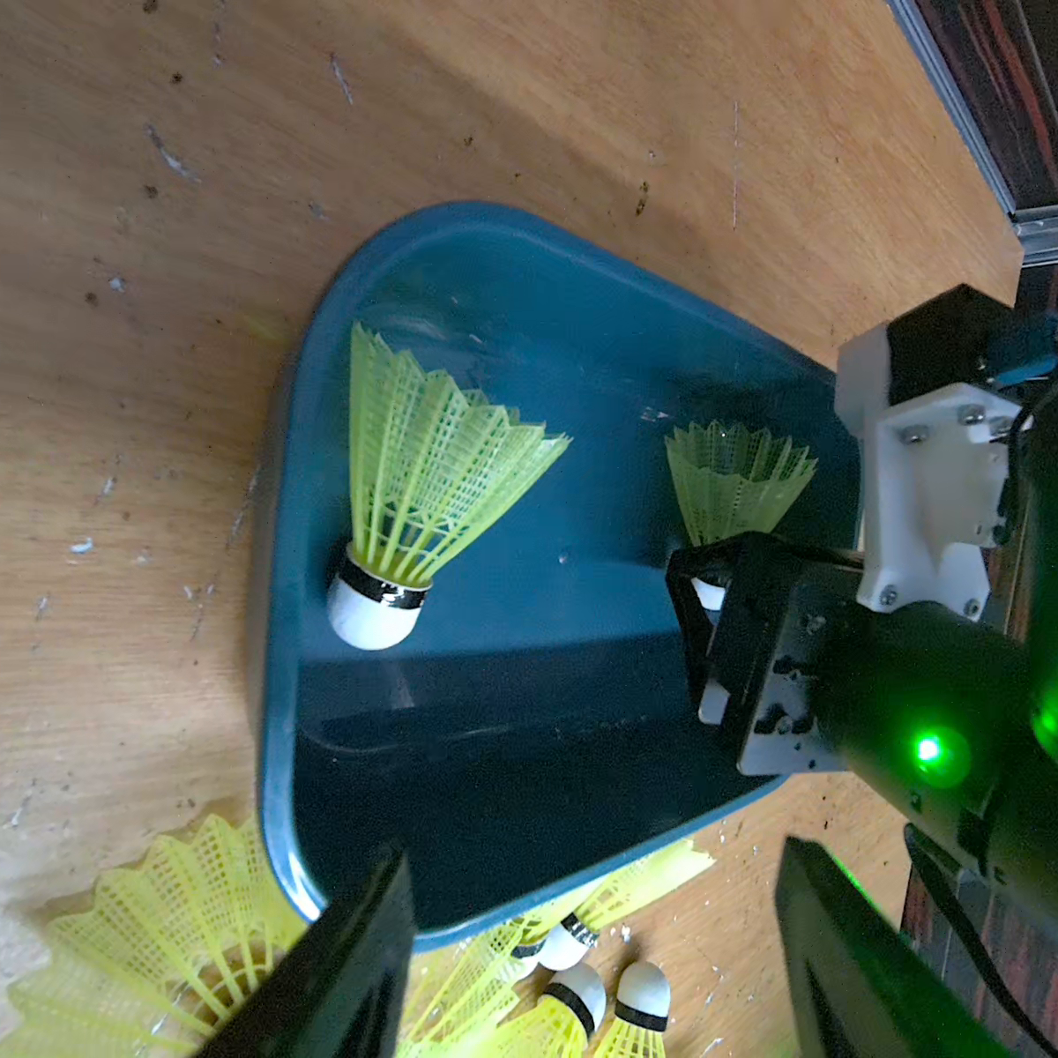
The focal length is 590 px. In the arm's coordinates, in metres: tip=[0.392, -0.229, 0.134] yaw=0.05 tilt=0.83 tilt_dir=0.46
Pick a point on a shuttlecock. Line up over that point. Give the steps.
Shuttlecock: at (444, 460)
Spot straight below the gripper: (303, 663)
Offset right in the picture: about 0.025 m
Offset up in the picture: about 0.057 m
Picture right, in the arm's axes = (cos(yaw), sin(yaw)) = (cos(0.05), sin(0.05)) = (0.999, 0.050)
Picture up, in the arm's axes = (-sin(yaw), cos(yaw)) = (-0.050, 0.999)
Move = offset right * picture right + offset up * picture up = 0.025 * (0.999, 0.050) + 0.057 * (-0.050, 0.999) = (0.022, 0.058) m
New position = tip + move = (0.392, -0.229) + (0.022, 0.058) = (0.414, -0.171) m
Length of the move = sqrt(0.022^2 + 0.058^2) = 0.062 m
Lined up already (within 0.02 m)? 0.062 >= 0.02, so no
